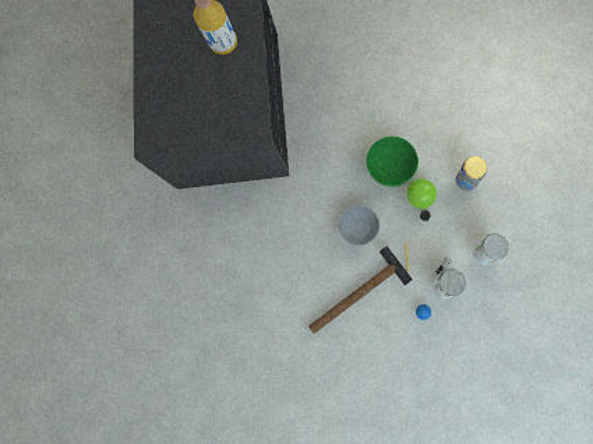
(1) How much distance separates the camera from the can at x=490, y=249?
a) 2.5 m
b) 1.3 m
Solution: b)
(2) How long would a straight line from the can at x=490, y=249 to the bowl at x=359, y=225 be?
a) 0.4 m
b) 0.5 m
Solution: a)
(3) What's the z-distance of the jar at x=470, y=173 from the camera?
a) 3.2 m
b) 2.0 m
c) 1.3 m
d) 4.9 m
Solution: c)
